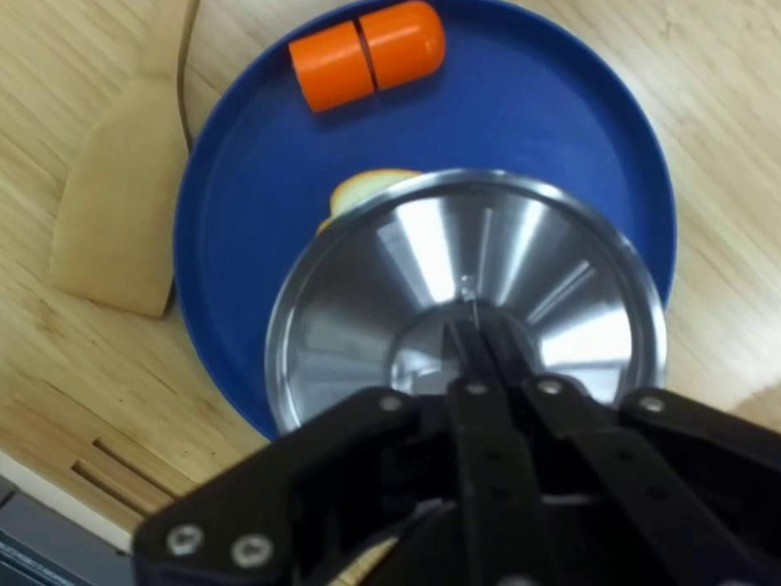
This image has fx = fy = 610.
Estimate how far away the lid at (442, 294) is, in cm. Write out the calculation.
Real size: about 11.0 cm
Edge pixels: (272, 311), (649, 275)
Size in pixels = sqrt((649 - 272)^2 + (311 - 275)^2) = 379 px
Depth = focal length * real size / size in pixels = 610 * 11.0 / 379 = 17.7 cm
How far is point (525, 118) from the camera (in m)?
0.31
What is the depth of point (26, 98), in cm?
30.6
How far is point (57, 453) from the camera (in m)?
0.30
